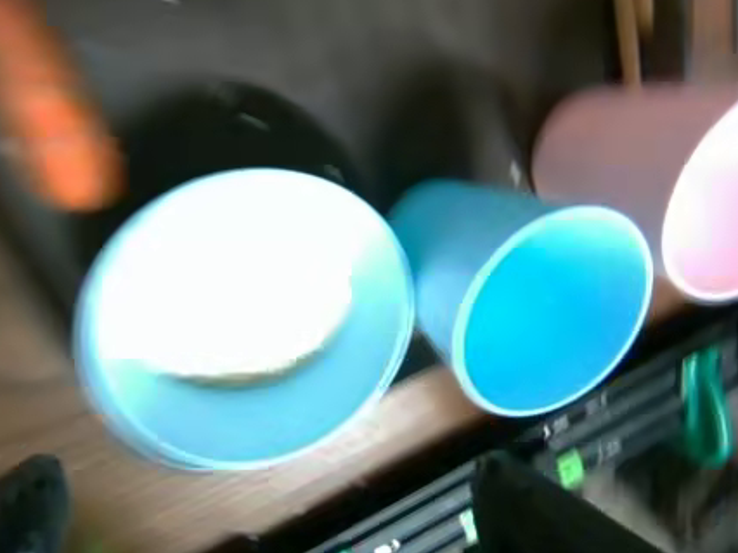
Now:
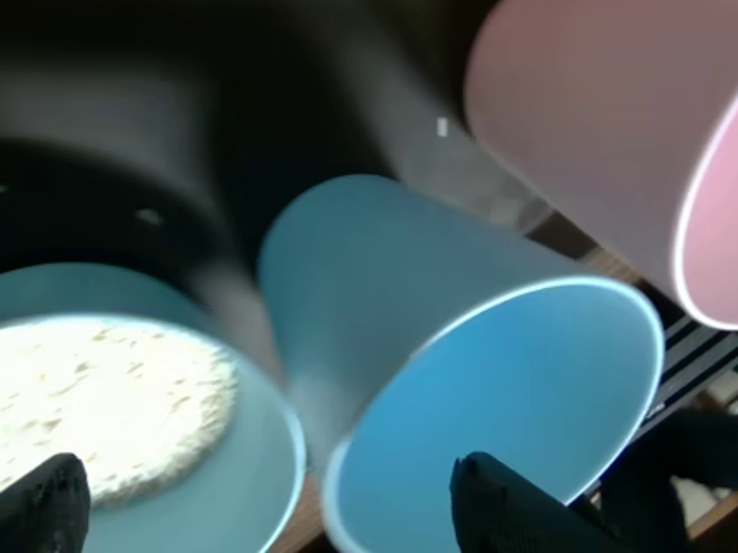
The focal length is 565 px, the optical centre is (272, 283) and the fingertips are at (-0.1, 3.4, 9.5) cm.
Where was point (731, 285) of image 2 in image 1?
[699, 267]
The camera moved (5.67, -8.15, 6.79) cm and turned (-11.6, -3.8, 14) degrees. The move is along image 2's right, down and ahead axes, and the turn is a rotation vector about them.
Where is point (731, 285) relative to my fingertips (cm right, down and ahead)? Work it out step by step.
Match in image 1: (699, 267)
Lens distortion: small
Without the rotation = (699, 267) rotated by (11.6, 3.8, -14) degrees = (750, 27)
Shift in y = 27 - 285 = -258 px
Pixels from centre = 27 - 283 = -256 px
Depth = (focal length * move down - pixels from centre * move ahead) / shift = (565 * (-8.15) - (-256) * 6.79) / (-258) = (-4604.75 - (-1738.24)) / (-258) = -2866.51 / (-258) = 11.1 cm
Right of the camera ≈ 9.2 cm
Down from the camera ≈ 0.0 cm
Offset = (right, down, depth) - fingertips = (9.2, 0.0, 11.1) - (-0.1, 3.4, 9.5) = (9.3, -3.4, 1.6) cm
Would closing now pinch that exact spot? no
